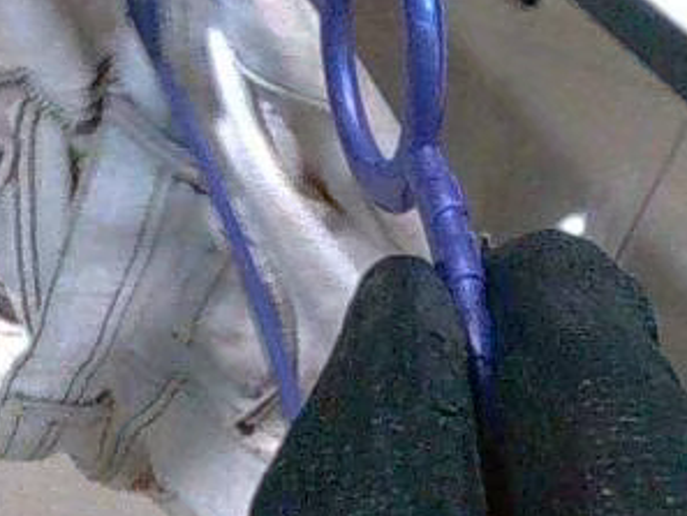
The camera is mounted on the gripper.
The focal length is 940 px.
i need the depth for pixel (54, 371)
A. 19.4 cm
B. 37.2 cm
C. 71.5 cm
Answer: B. 37.2 cm
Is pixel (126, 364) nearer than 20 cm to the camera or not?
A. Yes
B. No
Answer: B. No
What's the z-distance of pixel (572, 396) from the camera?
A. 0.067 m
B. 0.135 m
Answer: A. 0.067 m
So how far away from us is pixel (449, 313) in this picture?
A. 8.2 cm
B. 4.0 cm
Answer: A. 8.2 cm
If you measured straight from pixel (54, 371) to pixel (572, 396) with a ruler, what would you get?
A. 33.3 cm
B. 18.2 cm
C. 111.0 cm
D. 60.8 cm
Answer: A. 33.3 cm
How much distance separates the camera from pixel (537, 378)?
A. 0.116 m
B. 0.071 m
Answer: B. 0.071 m
